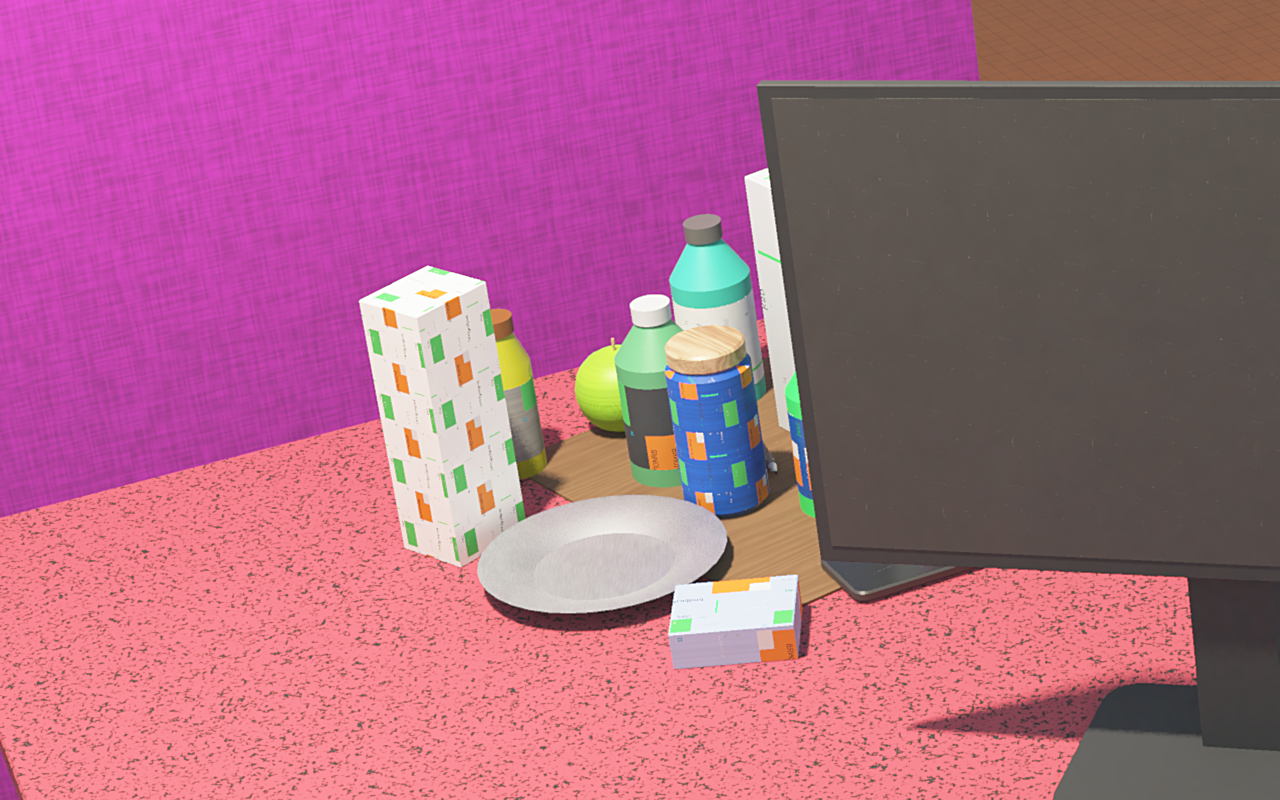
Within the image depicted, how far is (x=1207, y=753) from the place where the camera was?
2.650 meters

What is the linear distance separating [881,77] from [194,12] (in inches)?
24.23

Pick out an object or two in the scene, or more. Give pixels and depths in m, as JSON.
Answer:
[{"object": "box", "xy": [735, 622], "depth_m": 2.865}, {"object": "plate", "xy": [602, 553], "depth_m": 3.040}]

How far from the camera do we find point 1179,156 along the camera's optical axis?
8.098ft

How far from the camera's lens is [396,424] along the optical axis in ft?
10.013

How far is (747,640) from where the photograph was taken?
2.859 metres

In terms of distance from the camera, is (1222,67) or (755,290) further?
(1222,67)

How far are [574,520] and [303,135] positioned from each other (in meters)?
0.520

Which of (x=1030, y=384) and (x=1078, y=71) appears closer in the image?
(x=1030, y=384)

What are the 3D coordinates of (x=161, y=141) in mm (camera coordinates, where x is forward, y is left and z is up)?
(3389, 396, 214)

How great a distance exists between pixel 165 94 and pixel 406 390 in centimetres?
48.0

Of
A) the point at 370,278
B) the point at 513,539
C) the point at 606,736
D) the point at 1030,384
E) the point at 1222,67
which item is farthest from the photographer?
the point at 1222,67

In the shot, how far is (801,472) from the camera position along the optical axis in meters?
3.045

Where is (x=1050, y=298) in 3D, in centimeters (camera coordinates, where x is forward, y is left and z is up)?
(254.2, -25.5, 6.3)

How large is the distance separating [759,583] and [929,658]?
14.6 centimetres

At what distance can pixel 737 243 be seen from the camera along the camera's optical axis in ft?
11.768

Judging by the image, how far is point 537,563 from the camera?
9.974 ft

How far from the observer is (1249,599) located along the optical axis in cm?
259.8
